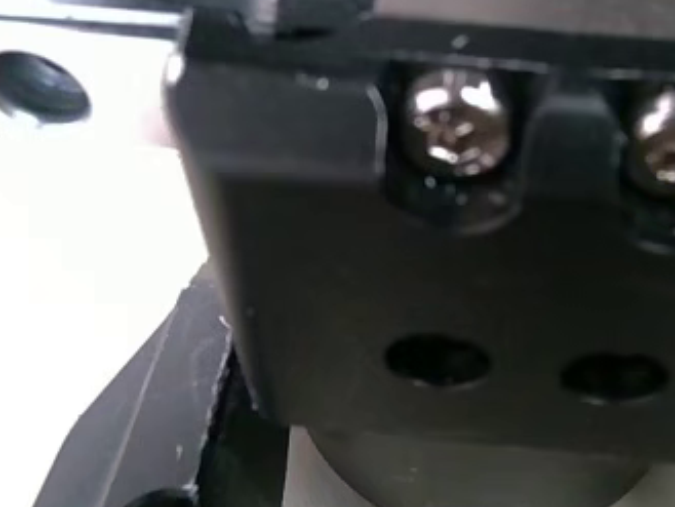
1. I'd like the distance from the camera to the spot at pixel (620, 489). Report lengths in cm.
About 8.5 cm.
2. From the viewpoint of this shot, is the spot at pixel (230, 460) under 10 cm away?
Yep
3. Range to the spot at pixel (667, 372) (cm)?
It's about 4.7 cm away.
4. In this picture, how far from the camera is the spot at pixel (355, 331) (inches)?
The spot at pixel (355, 331) sits about 1.9 in away.
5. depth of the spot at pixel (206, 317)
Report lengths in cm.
The spot at pixel (206, 317) sits about 7.1 cm away.
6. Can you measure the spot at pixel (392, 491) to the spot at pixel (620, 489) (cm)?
Somewhere around 2.5 cm.
